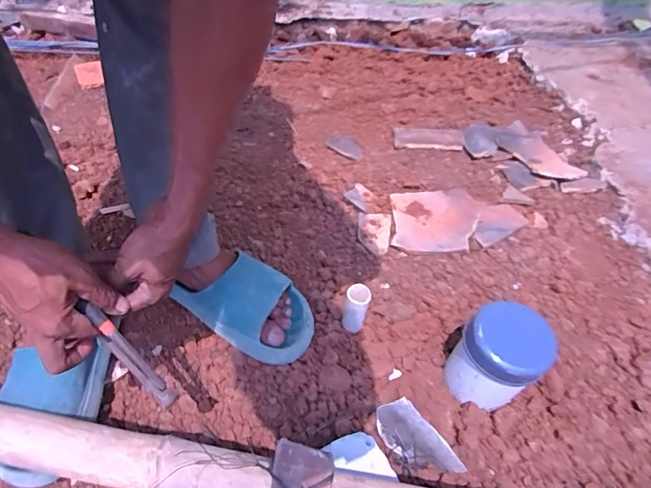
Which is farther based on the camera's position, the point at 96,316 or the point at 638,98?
the point at 638,98

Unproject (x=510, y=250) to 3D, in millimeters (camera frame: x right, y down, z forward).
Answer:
(304, 14, 802)

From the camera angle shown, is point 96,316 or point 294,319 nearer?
point 96,316

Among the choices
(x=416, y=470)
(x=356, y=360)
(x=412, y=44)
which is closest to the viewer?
(x=416, y=470)

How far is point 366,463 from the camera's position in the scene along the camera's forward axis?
488 millimetres

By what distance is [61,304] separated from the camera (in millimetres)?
370

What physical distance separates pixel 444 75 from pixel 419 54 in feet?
0.35

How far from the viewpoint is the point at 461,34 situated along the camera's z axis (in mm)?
1312

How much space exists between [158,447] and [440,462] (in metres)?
0.33

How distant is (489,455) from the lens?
569 mm

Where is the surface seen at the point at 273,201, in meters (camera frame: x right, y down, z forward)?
(-0.102, -0.079, 0.837)

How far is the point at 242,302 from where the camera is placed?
0.59m

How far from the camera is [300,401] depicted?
575 millimetres

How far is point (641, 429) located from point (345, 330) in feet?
1.26

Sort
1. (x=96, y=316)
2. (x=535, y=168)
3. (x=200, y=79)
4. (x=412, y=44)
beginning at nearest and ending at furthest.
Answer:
(x=200, y=79) < (x=96, y=316) < (x=535, y=168) < (x=412, y=44)

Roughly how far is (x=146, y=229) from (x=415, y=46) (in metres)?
1.06

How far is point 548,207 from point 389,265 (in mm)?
343

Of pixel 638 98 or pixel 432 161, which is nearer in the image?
pixel 432 161

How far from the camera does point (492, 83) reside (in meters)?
1.15

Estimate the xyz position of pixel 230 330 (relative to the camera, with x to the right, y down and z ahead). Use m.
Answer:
(-0.132, 0.119, 0.597)

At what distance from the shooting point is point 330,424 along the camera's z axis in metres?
0.56

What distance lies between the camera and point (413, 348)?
2.141 ft

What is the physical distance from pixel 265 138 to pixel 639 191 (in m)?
0.71
